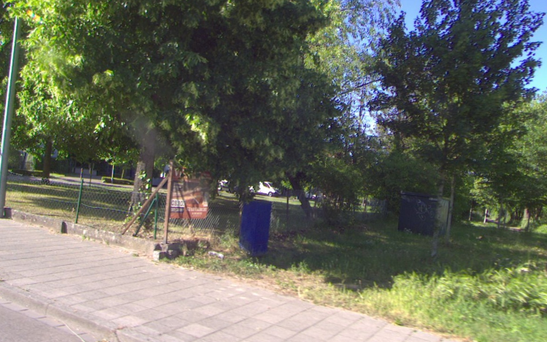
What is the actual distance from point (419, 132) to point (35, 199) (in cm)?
1063

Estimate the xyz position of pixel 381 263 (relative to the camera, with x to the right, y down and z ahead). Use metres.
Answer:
(1.93, 1.59, 8.30)

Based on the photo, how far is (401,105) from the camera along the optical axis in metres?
9.97

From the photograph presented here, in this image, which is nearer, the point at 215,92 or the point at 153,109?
the point at 153,109

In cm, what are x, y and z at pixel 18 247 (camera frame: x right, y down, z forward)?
(-399, 116, 702)

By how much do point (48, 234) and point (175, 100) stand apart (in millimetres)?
3734

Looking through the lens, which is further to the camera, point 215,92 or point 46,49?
point 215,92

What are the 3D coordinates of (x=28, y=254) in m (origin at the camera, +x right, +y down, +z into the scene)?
(-3.68, 1.20, 6.73)

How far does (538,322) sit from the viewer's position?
234 inches

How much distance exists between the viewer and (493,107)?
8406mm

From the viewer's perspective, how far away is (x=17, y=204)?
38.0 feet

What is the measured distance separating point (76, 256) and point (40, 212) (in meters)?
4.10

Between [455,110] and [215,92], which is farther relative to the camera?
[455,110]

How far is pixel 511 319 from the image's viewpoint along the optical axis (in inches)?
238

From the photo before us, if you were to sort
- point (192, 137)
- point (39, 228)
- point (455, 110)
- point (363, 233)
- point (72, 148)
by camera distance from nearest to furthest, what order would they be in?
point (192, 137) < point (39, 228) < point (455, 110) < point (363, 233) < point (72, 148)

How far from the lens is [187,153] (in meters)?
7.96

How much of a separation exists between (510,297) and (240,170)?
14.8 feet

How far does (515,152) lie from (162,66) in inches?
770

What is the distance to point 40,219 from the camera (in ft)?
30.0

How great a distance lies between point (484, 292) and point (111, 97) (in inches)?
240

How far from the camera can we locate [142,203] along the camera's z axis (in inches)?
343

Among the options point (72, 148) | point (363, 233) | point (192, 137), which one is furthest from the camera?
point (72, 148)

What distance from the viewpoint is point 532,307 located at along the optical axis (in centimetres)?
625
